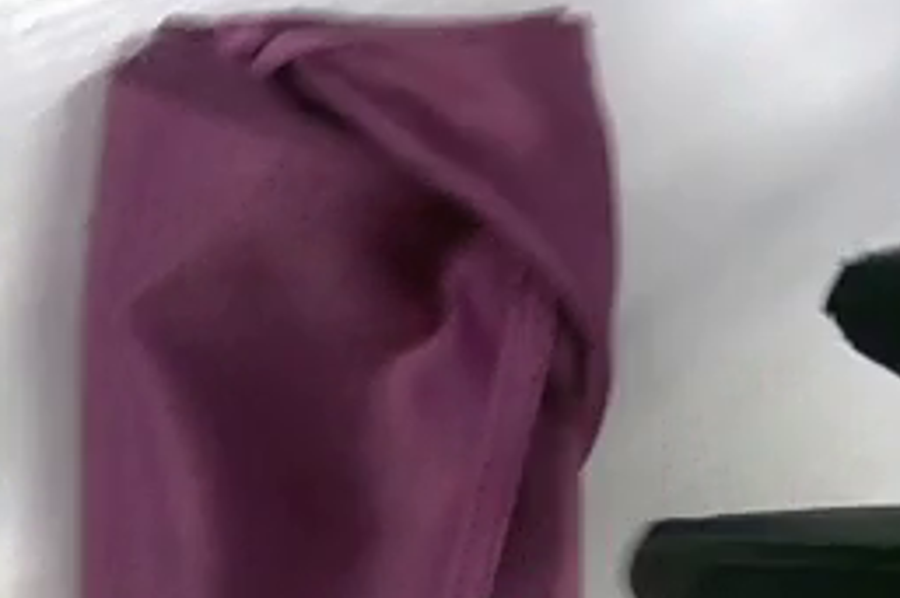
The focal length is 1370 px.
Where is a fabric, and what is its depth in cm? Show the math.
Location: (351, 225)
Edges: (84, 442), (588, 446)
Span in the image = √((588 − 84)² + (446 − 442)²) = 504 px
Real span ≈ 8.4 cm
Distance = focal length × real span / span in the image = 1370 × 8.4 / 504 = 22.8 cm
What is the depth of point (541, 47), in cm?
22.2
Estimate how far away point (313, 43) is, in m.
0.202
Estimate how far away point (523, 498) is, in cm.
23.4
